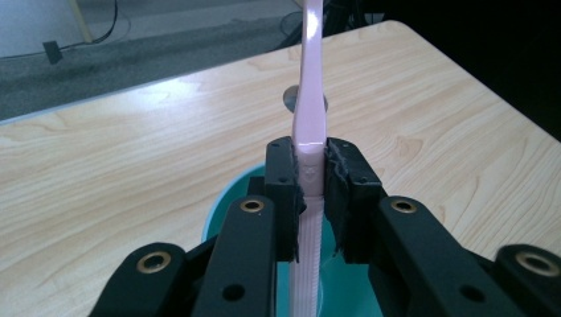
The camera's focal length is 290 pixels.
(1) depth check: the spot at (155, 127) vs the spot at (502, 167), which is farther
Answer in a sentence.
Solution: That's the spot at (502, 167).
(2) Estimate how far from the lens the spot at (384, 136) is. Tell me briefly.
Solution: Maybe 302 mm.
(3) Camera distance of the spot at (82, 231)? Tell me briefly.
Solution: Somewhere near 196 mm.
(4) Using depth, how far is the spot at (177, 49) from the spot at (384, 136)? Tell me briefly.
Solution: About 1204 mm apart.
(5) What's the camera's distance to the spot at (424, 124)? Answer in a sentence.
Solution: It's about 323 mm away.
